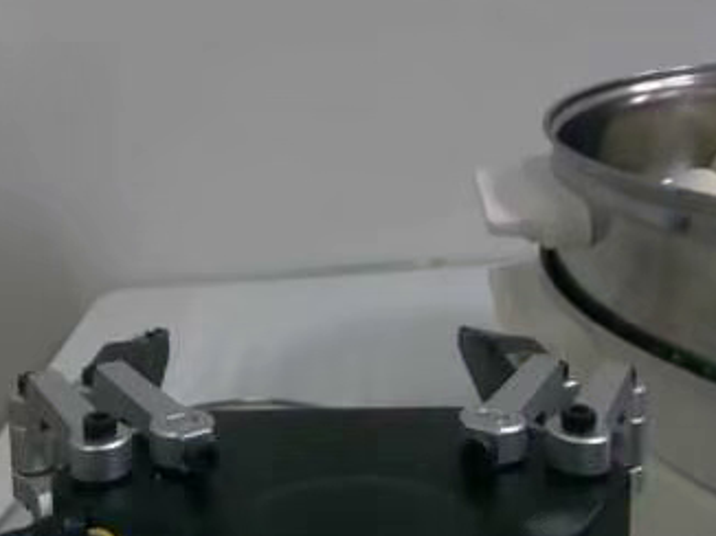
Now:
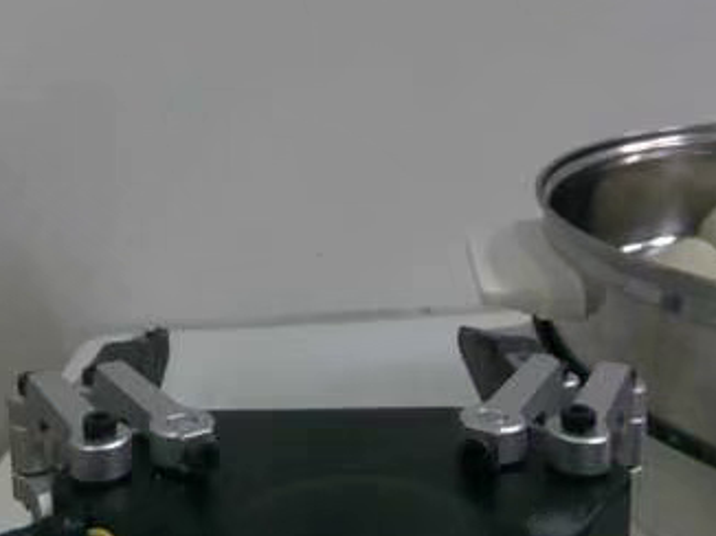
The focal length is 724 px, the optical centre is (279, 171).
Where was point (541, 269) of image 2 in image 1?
[548, 199]
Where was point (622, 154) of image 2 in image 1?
[632, 94]
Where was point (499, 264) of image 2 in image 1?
[506, 197]
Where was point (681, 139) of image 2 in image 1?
[692, 78]
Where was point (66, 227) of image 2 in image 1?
[80, 183]
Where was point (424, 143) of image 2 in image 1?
[435, 95]
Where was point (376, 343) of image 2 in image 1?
[387, 294]
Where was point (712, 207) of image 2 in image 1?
out of view
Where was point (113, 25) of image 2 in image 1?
out of view
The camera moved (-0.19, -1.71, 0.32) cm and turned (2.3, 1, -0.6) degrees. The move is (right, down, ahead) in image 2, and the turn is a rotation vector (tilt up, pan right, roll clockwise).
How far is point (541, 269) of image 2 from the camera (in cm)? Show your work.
Same point in image 1: (548, 199)
Lens distortion: small
With the camera's turn undone = (548, 199) rotated by (-2.3, -1, 0.6) degrees = (534, 231)
Parallax in y = 231 - 269 = -38 px
Pixels from centre = 231 - 171 = 60 px
Depth = (focal length * move down - pixels from centre * move ahead) / parallax = (724 * (-1.71) - 60 * 0.32) / (-38) = (-1238.04 - 19.2) / (-38) = -1257.24 / (-38) = 33.1 cm
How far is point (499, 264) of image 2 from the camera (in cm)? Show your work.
Same point in image 1: (506, 197)
Lens distortion: small
With the camera's turn undone = (506, 197) rotated by (-2.3, -1, 0.6) degrees = (492, 228)
Parallax in y = 228 - 264 = -36 px
Pixels from centre = 228 - 171 = 57 px
Depth = (focal length * move down - pixels from centre * move ahead) / parallax = (724 * (-1.71) - 57 * 0.32) / (-36) = (-1238.04 - 18.24) / (-36) = -1256.28 / (-36) = 34.9 cm
